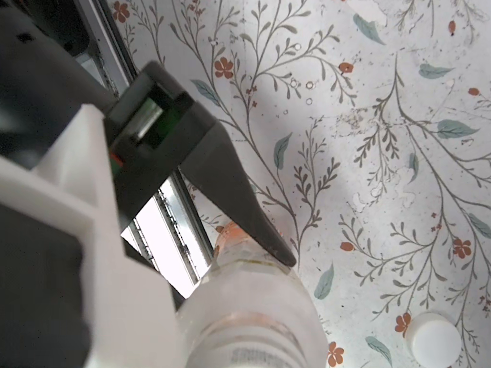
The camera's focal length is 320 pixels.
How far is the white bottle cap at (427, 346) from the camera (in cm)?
24.5
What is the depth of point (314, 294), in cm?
26.8
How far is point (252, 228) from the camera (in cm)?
13.8
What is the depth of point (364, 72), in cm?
25.3
